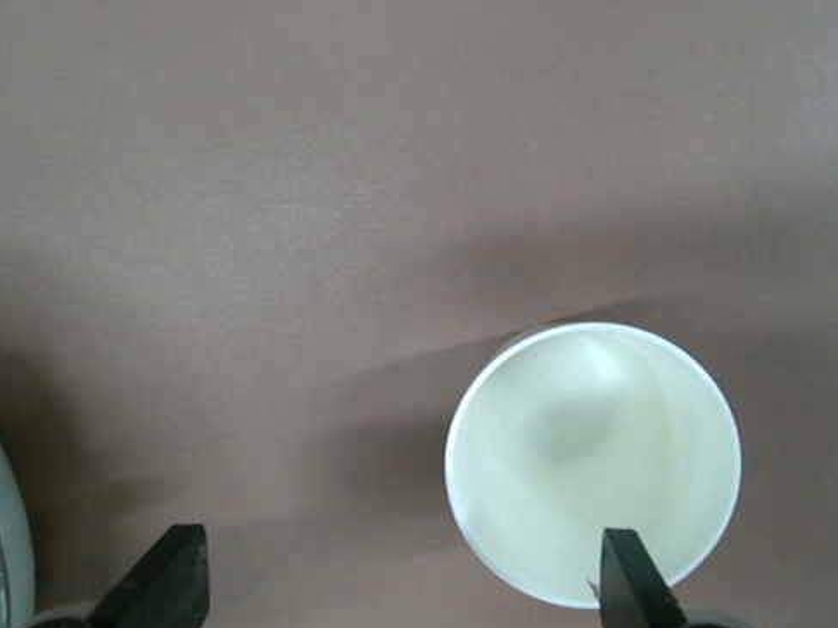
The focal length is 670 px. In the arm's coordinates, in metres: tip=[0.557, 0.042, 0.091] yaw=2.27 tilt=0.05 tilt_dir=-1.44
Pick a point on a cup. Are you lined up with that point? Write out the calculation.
Cup: pixel (591, 426)
Where the gripper would land: (430, 456)
Error right in the picture ≈ 0.063 m
Error up in the picture ≈ 0.013 m
Picture right, in the arm's axes = (cos(yaw), sin(yaw)) = (cos(2.27), sin(2.27)) = (-0.644, 0.765)
Picture up, in the arm's axes = (-sin(yaw), cos(yaw)) = (-0.765, -0.644)
Move = error right × picture right + error up × picture up = 0.063 × (-0.644, 0.765) + 0.013 × (-0.765, -0.644) = (-0.051, 0.040) m
New position = tip + move = (0.557, 0.042) + (-0.051, 0.040) = (0.506, 0.082) m
Distance to move = √((-0.051)² + 0.040²) = 0.065 m
Lined up (within 0.02 m)? 0.065 ≥ 0.02, so no
